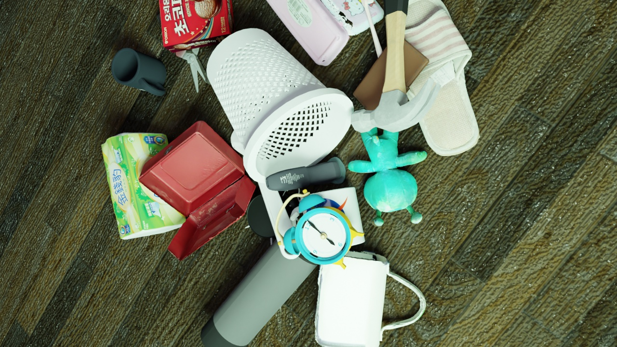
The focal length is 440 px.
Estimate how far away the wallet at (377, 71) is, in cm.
69.8
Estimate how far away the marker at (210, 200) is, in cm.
86.1
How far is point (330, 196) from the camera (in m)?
0.685
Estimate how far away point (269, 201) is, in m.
0.751
